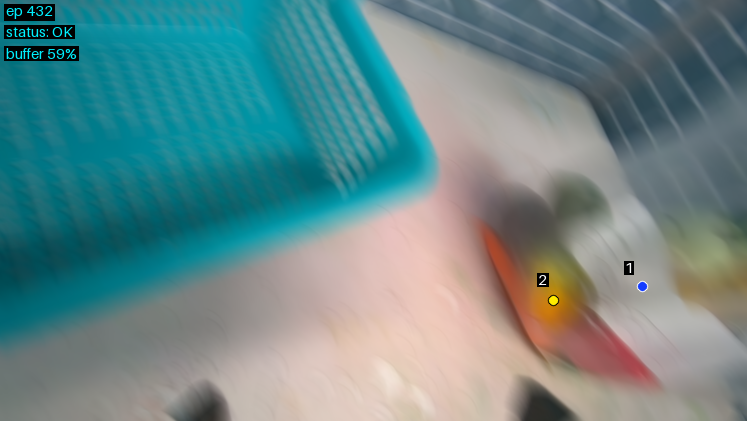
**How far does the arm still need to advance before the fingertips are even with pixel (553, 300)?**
14.6 cm

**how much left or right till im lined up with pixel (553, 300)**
right 16.3 cm

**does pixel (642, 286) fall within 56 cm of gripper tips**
yes

